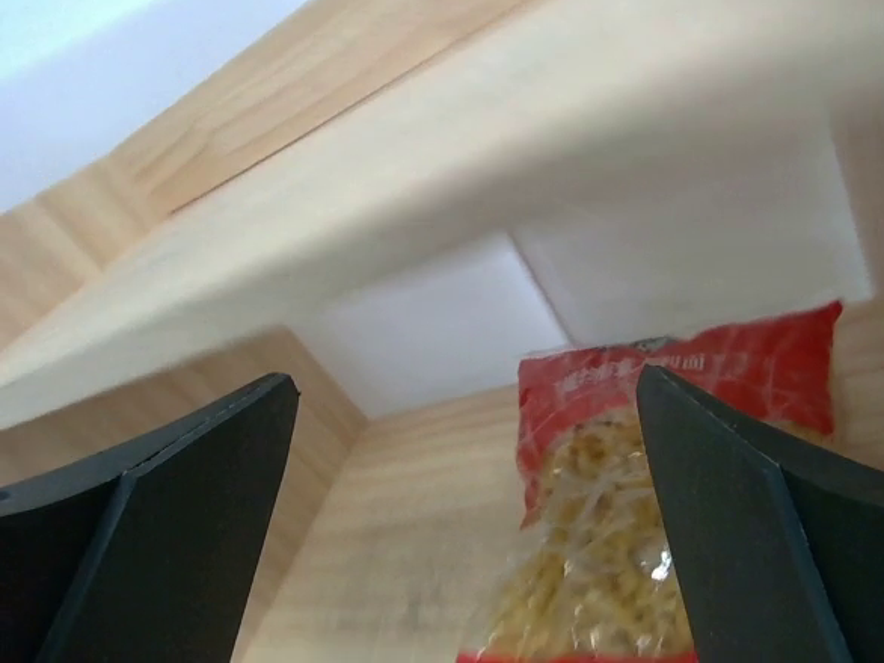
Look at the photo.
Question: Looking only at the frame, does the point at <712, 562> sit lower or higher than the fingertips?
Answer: lower

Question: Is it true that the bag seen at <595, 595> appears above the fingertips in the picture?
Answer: no

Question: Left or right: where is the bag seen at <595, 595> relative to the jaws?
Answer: right

